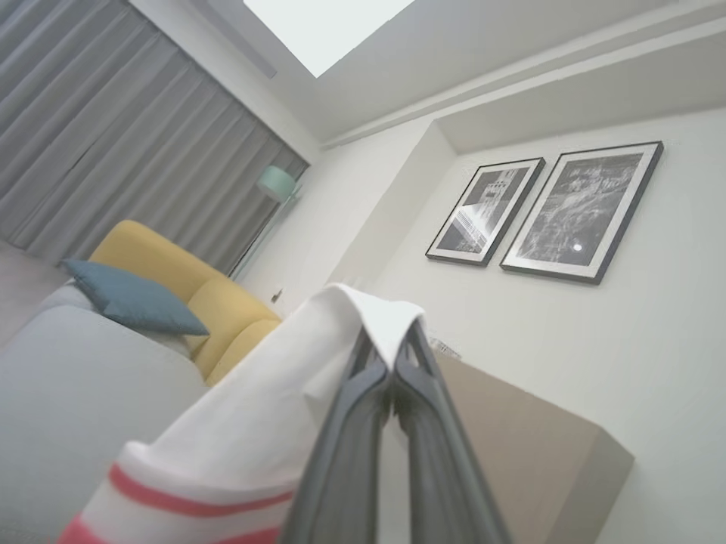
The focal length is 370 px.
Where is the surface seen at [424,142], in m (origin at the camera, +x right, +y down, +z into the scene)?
(0.378, -0.790, 2.263)

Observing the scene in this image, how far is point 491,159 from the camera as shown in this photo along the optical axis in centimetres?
206.3

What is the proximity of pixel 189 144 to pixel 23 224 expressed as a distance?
1400 millimetres

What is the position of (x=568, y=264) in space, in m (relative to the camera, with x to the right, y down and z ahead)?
(0.732, -0.029, 1.268)

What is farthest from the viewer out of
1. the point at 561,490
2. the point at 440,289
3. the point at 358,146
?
the point at 358,146

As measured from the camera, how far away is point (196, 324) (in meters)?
1.729

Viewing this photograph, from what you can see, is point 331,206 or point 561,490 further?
point 331,206

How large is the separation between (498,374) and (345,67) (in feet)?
8.121

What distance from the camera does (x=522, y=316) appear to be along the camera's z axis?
4.317ft

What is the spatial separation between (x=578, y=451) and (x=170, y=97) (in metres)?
3.831

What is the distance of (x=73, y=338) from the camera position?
1034 millimetres

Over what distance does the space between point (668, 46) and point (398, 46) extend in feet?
5.027

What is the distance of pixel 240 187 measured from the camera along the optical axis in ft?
12.077

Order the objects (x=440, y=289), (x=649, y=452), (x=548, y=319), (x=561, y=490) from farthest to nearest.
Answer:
(x=440, y=289), (x=548, y=319), (x=649, y=452), (x=561, y=490)

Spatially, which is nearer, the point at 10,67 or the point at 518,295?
the point at 518,295

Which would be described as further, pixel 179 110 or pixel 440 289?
pixel 179 110

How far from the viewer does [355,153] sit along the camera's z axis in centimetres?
304.1

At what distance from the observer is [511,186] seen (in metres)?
1.732

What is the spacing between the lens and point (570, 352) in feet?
3.631

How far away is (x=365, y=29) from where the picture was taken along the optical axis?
231.3cm

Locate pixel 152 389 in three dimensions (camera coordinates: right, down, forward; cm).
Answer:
(-57.1, 32.0, 101.9)

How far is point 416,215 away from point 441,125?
560 millimetres

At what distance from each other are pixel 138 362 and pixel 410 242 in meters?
1.491
